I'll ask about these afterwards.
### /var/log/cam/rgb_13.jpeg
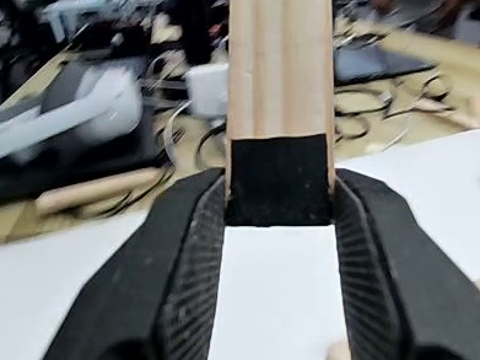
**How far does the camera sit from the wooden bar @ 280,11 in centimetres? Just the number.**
11.0

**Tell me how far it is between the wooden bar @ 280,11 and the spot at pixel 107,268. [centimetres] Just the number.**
8.6

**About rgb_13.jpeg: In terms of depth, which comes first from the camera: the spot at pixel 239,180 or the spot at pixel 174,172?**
spot at pixel 239,180

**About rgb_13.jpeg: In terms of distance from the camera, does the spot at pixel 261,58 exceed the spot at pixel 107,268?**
Yes

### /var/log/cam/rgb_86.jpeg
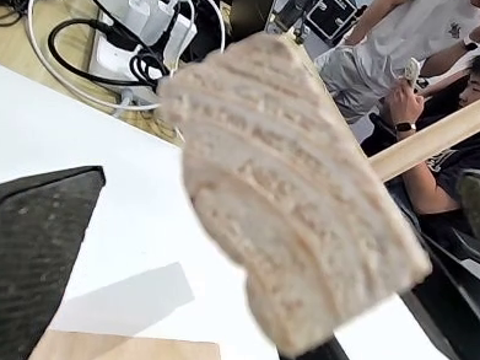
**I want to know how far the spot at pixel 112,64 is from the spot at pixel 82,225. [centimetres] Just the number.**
41.6

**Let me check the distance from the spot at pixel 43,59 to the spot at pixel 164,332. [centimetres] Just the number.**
32.2

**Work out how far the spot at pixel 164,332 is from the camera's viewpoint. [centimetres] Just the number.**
29.5

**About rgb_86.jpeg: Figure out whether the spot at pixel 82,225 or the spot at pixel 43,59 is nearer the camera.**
spot at pixel 82,225

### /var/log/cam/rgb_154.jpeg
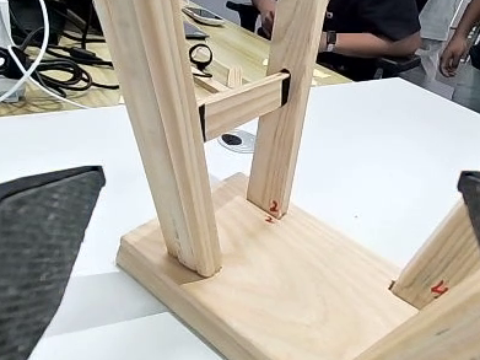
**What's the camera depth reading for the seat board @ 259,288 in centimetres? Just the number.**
25.2

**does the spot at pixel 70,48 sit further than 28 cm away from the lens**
Yes

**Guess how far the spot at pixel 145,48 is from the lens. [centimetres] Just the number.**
15.6

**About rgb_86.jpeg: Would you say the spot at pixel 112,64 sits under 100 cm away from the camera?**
Yes

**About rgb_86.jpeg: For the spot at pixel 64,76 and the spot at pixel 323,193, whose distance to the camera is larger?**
spot at pixel 64,76

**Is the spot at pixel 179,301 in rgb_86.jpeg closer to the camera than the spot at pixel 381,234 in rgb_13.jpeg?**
No

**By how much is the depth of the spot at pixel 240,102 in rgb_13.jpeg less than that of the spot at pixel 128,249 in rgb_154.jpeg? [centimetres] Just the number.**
16.2

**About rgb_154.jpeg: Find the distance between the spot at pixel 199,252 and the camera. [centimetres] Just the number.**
24.0

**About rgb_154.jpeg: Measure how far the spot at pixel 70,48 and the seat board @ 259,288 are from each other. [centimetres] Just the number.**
51.3

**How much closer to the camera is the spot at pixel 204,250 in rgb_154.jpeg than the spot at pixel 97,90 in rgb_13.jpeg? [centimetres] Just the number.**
29.0

